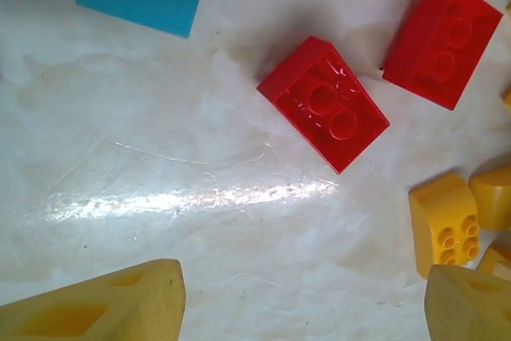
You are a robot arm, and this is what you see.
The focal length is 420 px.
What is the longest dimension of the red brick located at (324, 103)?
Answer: Approximately 2.0 inches.
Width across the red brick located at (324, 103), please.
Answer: 1.2 inches wide.
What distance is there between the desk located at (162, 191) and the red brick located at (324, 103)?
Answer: My estimate is 3.1 inches.
